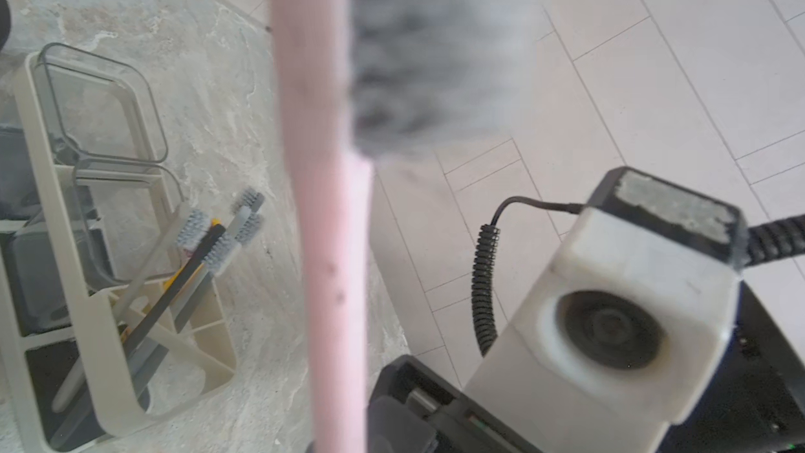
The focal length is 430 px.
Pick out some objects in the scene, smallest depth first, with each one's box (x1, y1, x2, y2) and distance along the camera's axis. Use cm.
gray toothbrush: [131, 214, 263, 395], 21.5 cm
gray toothbrush: [129, 187, 265, 375], 23.1 cm

